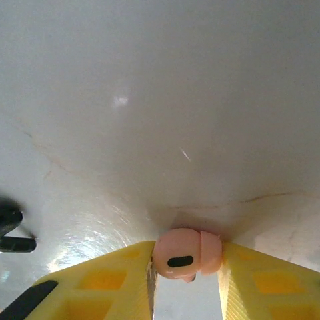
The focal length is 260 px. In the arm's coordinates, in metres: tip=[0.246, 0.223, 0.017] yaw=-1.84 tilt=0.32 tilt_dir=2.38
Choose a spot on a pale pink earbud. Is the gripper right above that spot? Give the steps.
Pale pink earbud: at (187, 253)
Spot straight below the gripper: (189, 253)
Error right in the picture ≈ 0.000 m
Error up in the picture ≈ 0.016 m
Picture right, in the arm's axes = (cos(yaw), sin(yaw)) = (cos(-1.84), sin(-1.84)) = (-0.266, -0.964)
Picture up, in the arm's axes = (-sin(yaw), cos(yaw)) = (0.964, -0.266)
Move = error right * picture right + error up * picture up = 0.000 * (-0.266, -0.964) + 0.016 * (0.964, -0.266) = (0.015, -0.004) m
New position = tip + move = (0.246, 0.223) + (0.015, -0.004) = (0.261, 0.219) m
Length of the move = sqrt(0.015^2 + (-0.004)^2) = 0.016 m
Lined up (within 0.02 m)? 0.016 < 0.02, so yes
